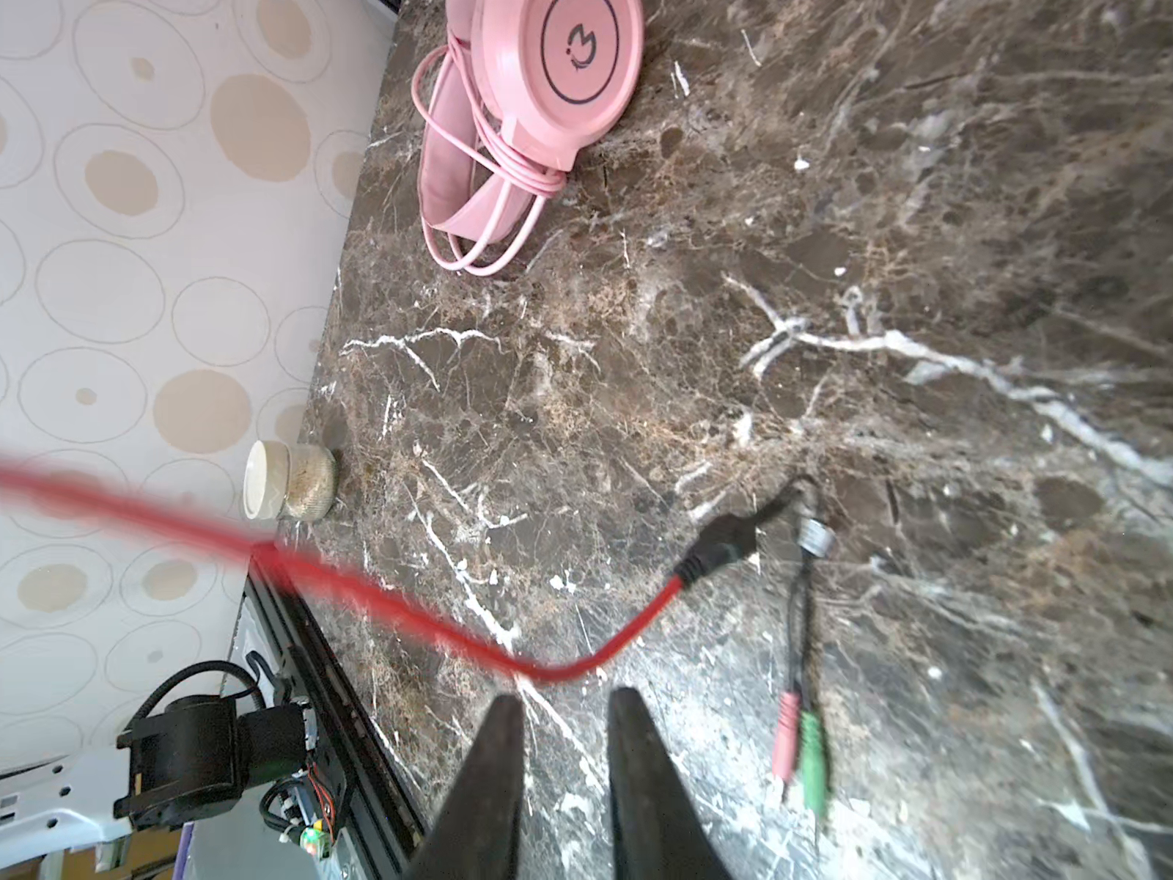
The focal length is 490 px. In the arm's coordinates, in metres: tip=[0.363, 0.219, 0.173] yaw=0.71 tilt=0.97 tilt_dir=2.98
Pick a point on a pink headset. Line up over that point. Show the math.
Pink headset: pixel (539, 68)
Where the gripper would land: (818, 624)
Error right in the image ~ -0.092 m
Error up in the image ~ 0.273 m
Image right, in the arm's axes = (cos(yaw), sin(yaw)) = (cos(0.71), sin(0.71)) = (0.758, 0.652)
Image up, in the arm's axes = (-sin(yaw), cos(yaw)) = (-0.652, 0.758)
Move = error right * image right + error up * image up = -0.092 * (0.758, 0.652) + 0.273 * (-0.652, 0.758) = (-0.248, 0.147) m
Goal = tip + move = (0.363, 0.219) + (-0.248, 0.147) = (0.115, 0.366) m
Length of the move = sqrt((-0.248)**2 + 0.147**2) = 0.288 m
Lined up before the move (within 0.02 m)? 0.288 >= 0.02, so no
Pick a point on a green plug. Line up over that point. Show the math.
Green plug: pixel (813, 746)
Where the gripper would land: (818, 624)
Error right in the image ~ -0.008 m
Error up in the image ~ -0.046 m
Image right, in the arm's axes = (cos(yaw), sin(yaw)) = (cos(0.71), sin(0.71)) = (0.758, 0.652)
Image up, in the arm's axes = (-sin(yaw), cos(yaw)) = (-0.652, 0.758)
Move = error right * image right + error up * image up = -0.008 * (0.758, 0.652) + (-0.046) * (-0.652, 0.758) = (0.024, -0.040) m
Goal = tip + move = (0.363, 0.219) + (0.024, -0.040) = (0.387, 0.179) m
Length of the move = sqrt(0.024**2 + (-0.040)**2) = 0.047 m
Lined up before the move (within 0.02 m)? 0.047 >= 0.02, so no
